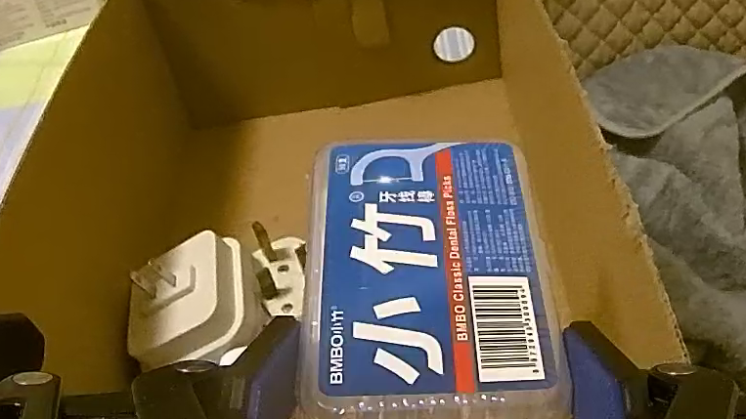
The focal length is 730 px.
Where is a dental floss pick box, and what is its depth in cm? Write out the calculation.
Pixel: (435, 294)
Opposite edges: (302, 308), (549, 306)
Span in the image = √((549 - 302)² + (308 - 306)²) = 247 px
Physical span ≈ 4.6 cm
Distance = focal length × physical span / span in the image = 730 × 4.6 / 247 = 13.6 cm
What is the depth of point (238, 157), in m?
0.43
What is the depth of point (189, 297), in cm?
29.8
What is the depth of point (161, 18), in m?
0.40
